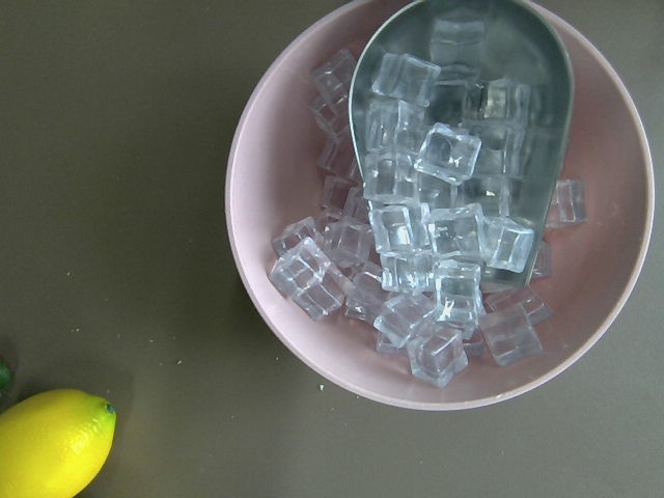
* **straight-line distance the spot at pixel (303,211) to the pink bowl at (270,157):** 52 millimetres
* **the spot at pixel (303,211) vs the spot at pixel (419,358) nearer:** the spot at pixel (419,358)
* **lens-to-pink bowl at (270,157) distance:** 263 millimetres
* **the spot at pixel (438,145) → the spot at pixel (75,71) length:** 259 millimetres
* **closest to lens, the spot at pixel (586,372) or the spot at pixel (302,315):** the spot at pixel (302,315)
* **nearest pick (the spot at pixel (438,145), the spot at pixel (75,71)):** the spot at pixel (438,145)
